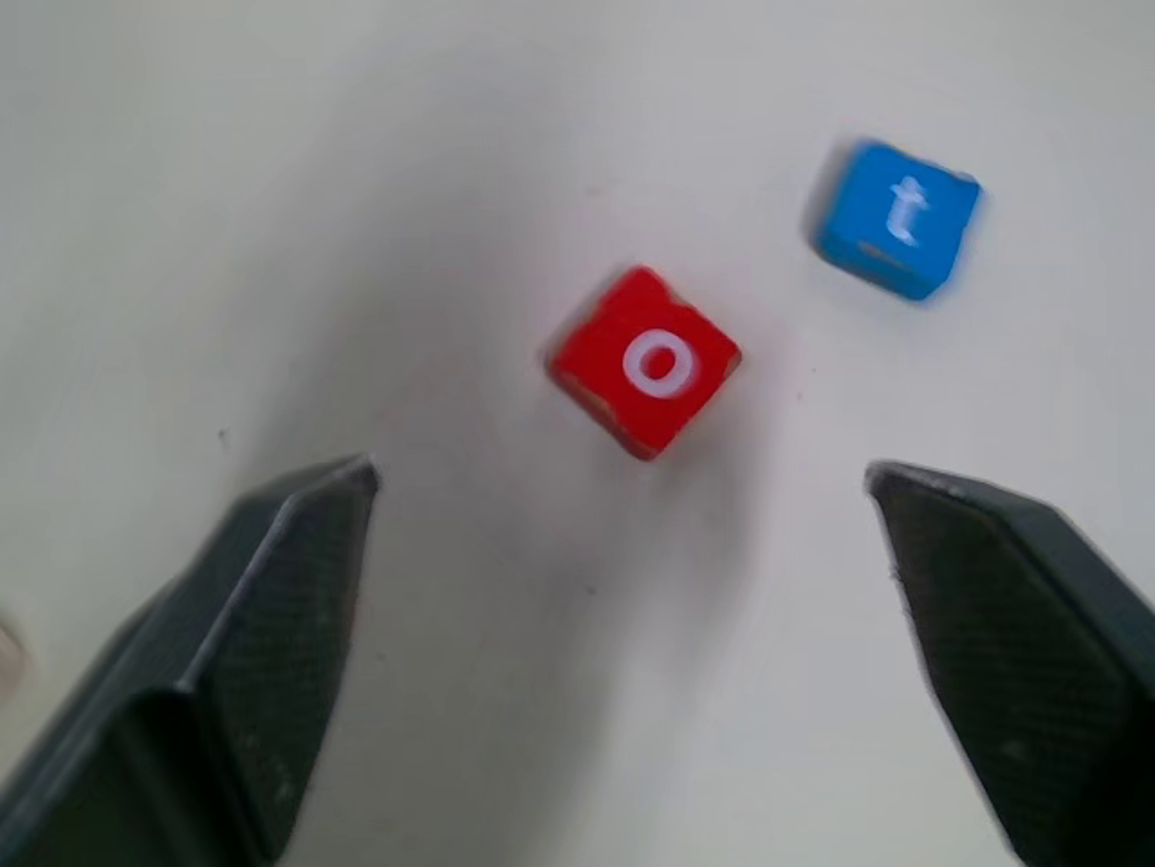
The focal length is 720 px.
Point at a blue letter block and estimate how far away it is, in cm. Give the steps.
Location: (896, 221)
Endpoints: (837, 193), (959, 246)
Size in pixels = sqrt((959 - 837)^2 + (246 - 193)^2) = 133 px
Real size: about 3.0 cm
Depth = focal length * real size / size in pixels = 720 * 3.0 / 133 = 16.2 cm
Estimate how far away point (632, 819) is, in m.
0.134
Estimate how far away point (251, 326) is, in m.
0.153
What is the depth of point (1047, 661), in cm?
6.5
